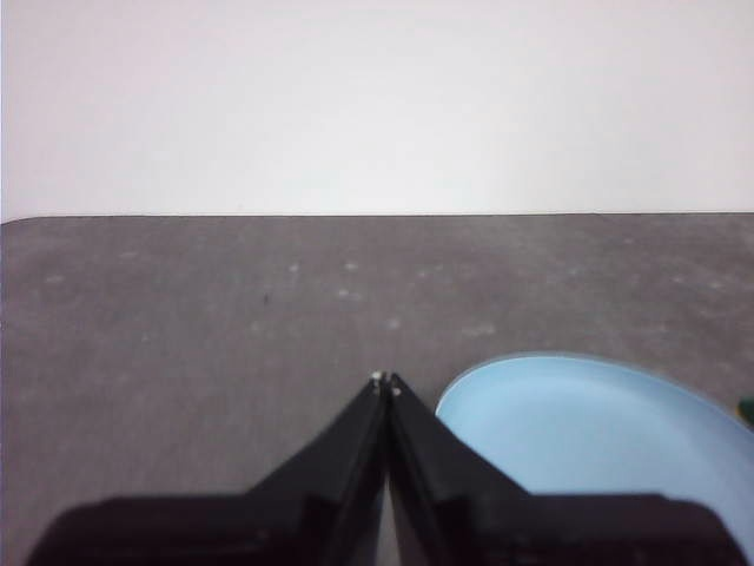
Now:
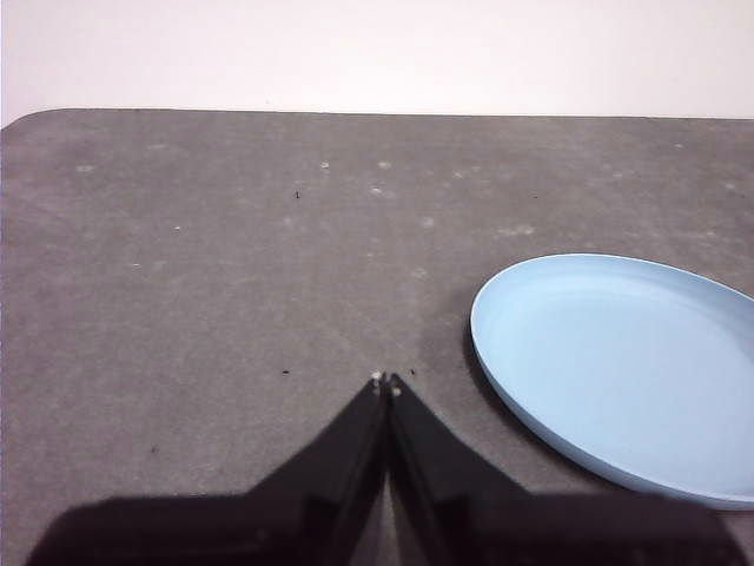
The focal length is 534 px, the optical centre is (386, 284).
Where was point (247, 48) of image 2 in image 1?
[221, 160]
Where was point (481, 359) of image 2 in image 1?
hidden
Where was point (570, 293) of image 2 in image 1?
[531, 394]
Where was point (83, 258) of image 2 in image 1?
[46, 375]
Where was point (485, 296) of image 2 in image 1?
[450, 400]
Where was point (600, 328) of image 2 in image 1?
[561, 430]
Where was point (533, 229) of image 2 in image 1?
[494, 328]
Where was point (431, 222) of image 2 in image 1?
[397, 324]
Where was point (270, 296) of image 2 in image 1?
[235, 408]
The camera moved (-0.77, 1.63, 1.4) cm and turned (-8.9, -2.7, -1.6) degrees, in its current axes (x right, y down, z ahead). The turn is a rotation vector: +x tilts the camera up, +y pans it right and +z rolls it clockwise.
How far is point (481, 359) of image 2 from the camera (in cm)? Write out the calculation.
Same point in image 1: hidden, so can't triangulate
Estimated depth ≈ 28.6 cm
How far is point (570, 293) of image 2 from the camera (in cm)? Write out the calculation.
Same point in image 1: (531, 394)
Lens distortion: small
Corrected for the turn = (531, 394) rotated by (8.9, 2.7, 1.6) degrees = (553, 315)
Parallax in y = 315 - 293 = 22 px
Pixels from centre = 315 - 284 = 31 px
Depth = (focal length × move down - pixels from centre × move ahead) / parallax = (534 × 1.63 - 31 × 1.4) / 22 = (870.42 - 43.4) / 22 = 827.02 / 22 = 37.6 cm
